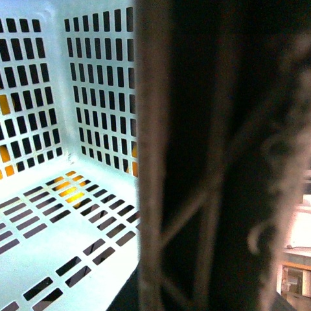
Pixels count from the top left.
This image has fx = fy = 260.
The photo places the spot at 71,98 at a depth of 30.7 centimetres.
Between the spot at 22,25 and the spot at 49,199, the nearer to the camera turns out to be the spot at 22,25.
From the viewpoint of this photo, the spot at 12,231 is 25.3 centimetres away.
The distance between the lens and the spot at 11,138 is 28.0 centimetres.
